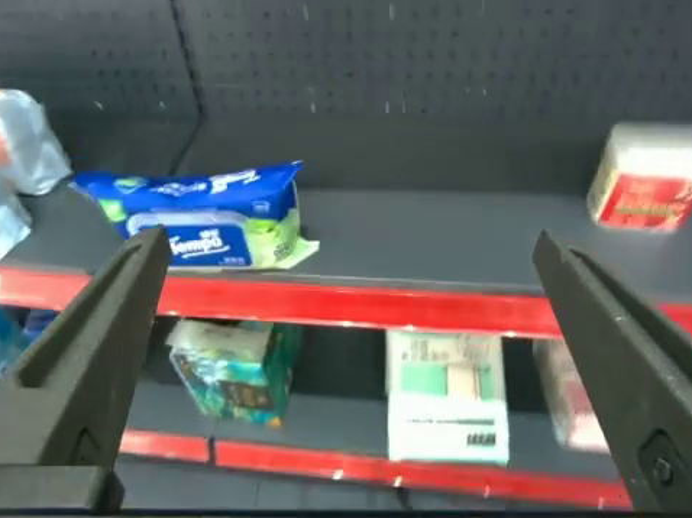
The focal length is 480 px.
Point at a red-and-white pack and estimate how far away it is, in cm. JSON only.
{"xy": [665, 162], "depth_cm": 40.7}
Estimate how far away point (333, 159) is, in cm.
58.6
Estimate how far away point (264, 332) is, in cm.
66.9
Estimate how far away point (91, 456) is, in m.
0.083
